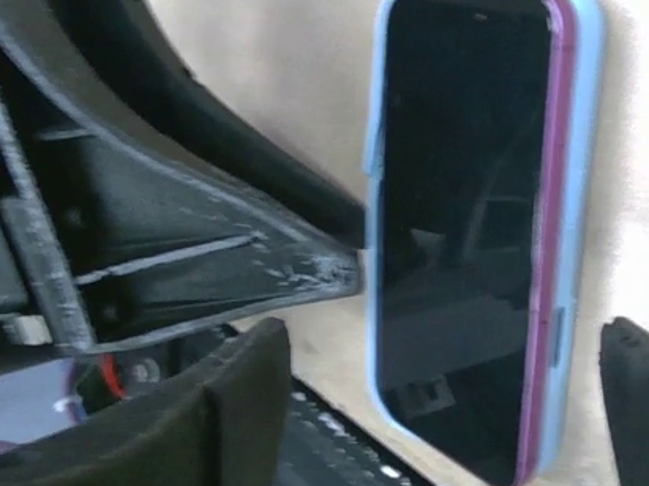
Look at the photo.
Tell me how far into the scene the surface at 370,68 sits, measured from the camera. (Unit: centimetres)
24.0cm.

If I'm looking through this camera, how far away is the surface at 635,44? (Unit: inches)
6.5in.

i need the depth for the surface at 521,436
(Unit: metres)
0.197m.

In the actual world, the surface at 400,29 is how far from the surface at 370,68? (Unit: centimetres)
3.1cm.

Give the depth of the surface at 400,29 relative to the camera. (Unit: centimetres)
21.0cm.

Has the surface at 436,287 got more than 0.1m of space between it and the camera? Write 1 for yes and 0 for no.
1

